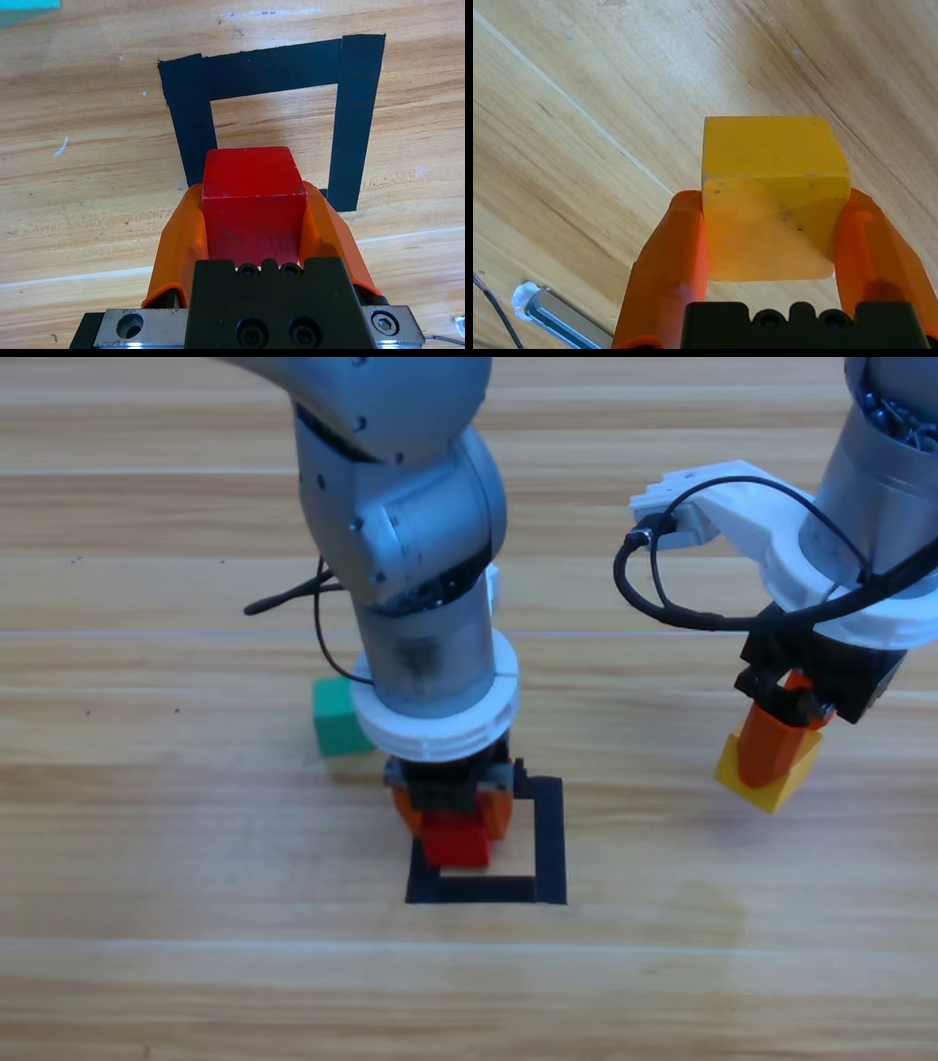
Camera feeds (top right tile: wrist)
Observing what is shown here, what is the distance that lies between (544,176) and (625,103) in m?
0.07

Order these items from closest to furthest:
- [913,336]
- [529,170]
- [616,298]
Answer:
1. [913,336]
2. [529,170]
3. [616,298]

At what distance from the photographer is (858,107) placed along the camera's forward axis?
217 mm

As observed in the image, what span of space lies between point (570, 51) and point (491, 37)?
3.7 cm

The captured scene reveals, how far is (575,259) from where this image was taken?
0.940 ft

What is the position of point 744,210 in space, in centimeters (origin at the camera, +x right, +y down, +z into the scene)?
(1.2, 1.0, 13.1)

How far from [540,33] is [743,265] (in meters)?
0.15

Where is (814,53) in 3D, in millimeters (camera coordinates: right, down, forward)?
(51, -56, 207)

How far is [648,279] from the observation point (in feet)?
0.34

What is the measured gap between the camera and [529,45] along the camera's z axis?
222mm

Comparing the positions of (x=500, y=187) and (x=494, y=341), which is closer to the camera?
(x=500, y=187)

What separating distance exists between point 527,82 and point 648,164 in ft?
0.23

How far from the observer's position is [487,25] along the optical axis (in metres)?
0.22

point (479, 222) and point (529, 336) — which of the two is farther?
point (529, 336)

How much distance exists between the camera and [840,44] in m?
0.20

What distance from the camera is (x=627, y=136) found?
0.788 feet

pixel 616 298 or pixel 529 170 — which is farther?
pixel 616 298

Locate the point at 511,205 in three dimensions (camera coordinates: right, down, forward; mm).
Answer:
(-111, 18, 271)

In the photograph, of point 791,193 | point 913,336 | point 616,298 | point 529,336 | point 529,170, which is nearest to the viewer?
point 913,336

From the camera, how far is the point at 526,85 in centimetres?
23.2

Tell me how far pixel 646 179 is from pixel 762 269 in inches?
4.82

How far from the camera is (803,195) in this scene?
126 mm
